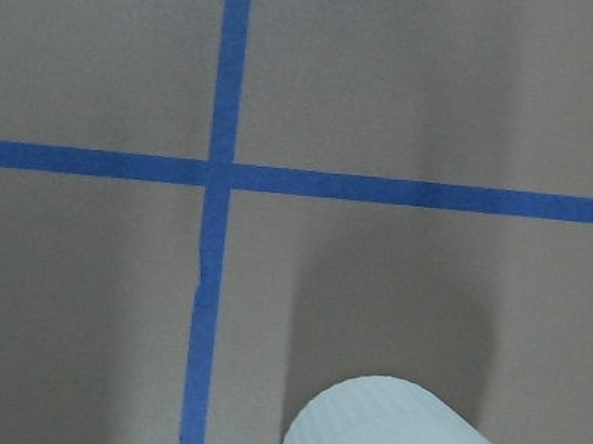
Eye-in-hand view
[request] dist the spot at pixel (177, 115) to the spot at pixel (351, 156) (metres)? No need to be exact.
[reply] The estimated distance from the spot at pixel (351, 156) to the spot at pixel (177, 115) is 0.07m.
[request] Is the spot at pixel (428, 66) less than 0.13m out from the lens? Return a boolean.
[reply] False
[request] What distance is the spot at pixel (88, 339) from the camera at (metres)? No need to be exact.
[reply] In this image, the depth of the spot at pixel (88, 339) is roughly 0.26m.
[request] distance camera the spot at pixel (110, 383)
Answer in metres. No need to be exact.
[reply] The scene depth at the spot at pixel (110, 383) is 0.26m.
[request] Is the camera more than 0.1m away from the spot at pixel (351, 156)? Return a boolean.
[reply] True
[request] What's the depth to the spot at pixel (88, 232) (metres)? No need to be exact.
[reply] The spot at pixel (88, 232) is at a depth of 0.26m.
[request] Does the gap between the lens and the spot at pixel (177, 115) exceed 0.4m? Return a boolean.
[reply] False
